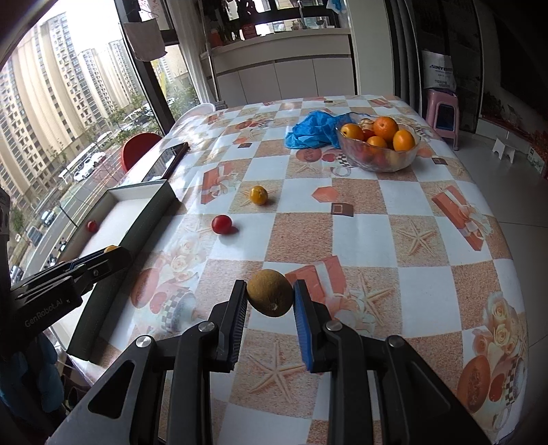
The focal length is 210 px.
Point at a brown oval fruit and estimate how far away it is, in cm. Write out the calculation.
Position in the image: (270, 296)
Endpoints: (252, 275), (288, 310)
Size in pixels = sqrt((288 - 252)^2 + (310 - 275)^2) = 50 px
Physical size ≈ 2.7 cm
Depth = focal length * physical size / size in pixels = 210 * 2.7 / 50 = 11.3 cm
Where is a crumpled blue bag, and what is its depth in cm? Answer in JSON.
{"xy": [313, 130], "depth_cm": 31.4}
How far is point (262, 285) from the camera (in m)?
0.11
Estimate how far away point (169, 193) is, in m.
0.30
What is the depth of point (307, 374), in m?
0.13
